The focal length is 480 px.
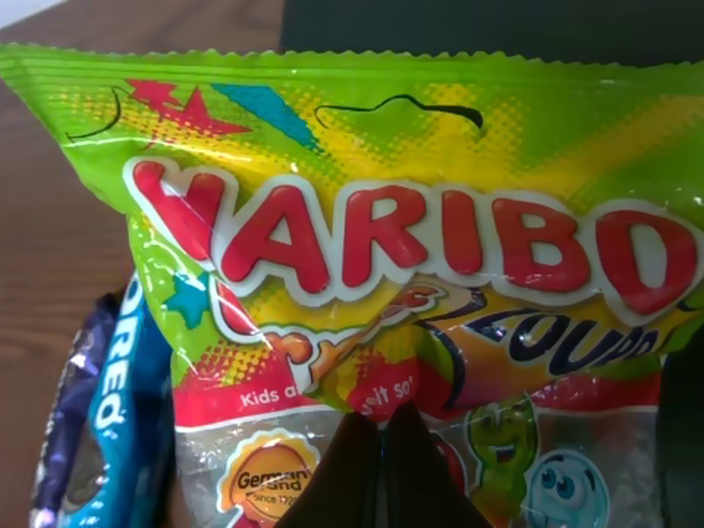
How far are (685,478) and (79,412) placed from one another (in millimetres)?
298

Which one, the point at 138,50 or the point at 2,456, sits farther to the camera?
the point at 138,50

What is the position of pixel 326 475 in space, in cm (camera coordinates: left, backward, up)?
(0.4, -6.7, -3.0)

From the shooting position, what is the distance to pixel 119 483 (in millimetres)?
236

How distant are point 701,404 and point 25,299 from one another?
0.426m

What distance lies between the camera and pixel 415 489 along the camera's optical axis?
2.44 inches

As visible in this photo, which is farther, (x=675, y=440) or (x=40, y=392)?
(x=40, y=392)

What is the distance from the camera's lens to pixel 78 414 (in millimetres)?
277

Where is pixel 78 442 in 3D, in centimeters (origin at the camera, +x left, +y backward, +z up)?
(15.3, -27.3, -10.0)

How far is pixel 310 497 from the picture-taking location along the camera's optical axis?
62 millimetres

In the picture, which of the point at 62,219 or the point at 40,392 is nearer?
the point at 40,392

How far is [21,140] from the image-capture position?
0.442 meters

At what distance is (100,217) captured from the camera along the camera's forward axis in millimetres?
361

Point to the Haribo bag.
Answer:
(408,264)

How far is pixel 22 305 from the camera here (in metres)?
0.368

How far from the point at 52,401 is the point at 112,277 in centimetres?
8.9

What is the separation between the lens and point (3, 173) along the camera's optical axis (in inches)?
17.19

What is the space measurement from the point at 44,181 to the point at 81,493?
10.94 inches
